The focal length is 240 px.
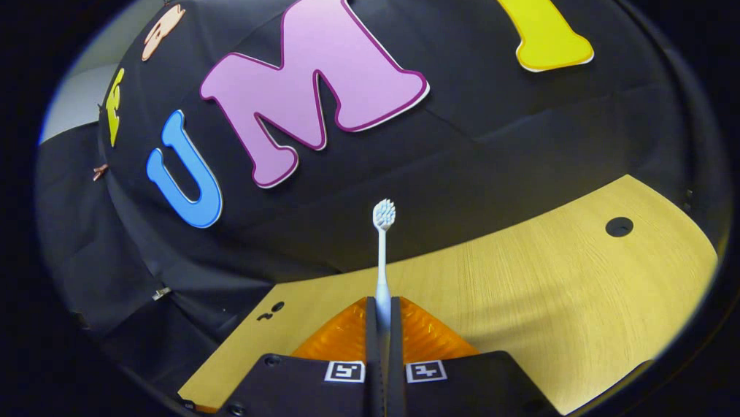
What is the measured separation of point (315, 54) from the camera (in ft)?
0.893

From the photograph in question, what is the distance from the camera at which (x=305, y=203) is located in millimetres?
438

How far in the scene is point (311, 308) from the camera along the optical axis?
53.4 centimetres

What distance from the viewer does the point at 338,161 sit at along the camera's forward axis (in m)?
0.370

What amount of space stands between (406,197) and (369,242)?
147mm

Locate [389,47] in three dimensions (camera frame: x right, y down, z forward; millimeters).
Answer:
(24, -253, 253)

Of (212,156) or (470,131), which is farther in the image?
(212,156)

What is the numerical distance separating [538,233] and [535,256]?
0.063 meters

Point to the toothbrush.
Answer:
(383, 255)

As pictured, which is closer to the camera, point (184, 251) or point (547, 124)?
point (547, 124)

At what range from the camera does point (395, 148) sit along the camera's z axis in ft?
1.121

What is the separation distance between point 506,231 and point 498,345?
0.259 metres

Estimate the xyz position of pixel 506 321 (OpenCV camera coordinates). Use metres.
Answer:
(0.177, 0.173, 0.238)

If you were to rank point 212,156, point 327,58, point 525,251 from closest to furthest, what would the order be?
1. point 327,58
2. point 525,251
3. point 212,156

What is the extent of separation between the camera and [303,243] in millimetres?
522

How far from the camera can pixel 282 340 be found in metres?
0.449

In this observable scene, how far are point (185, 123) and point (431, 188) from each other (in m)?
0.544

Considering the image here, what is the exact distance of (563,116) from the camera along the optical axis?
24.3 cm
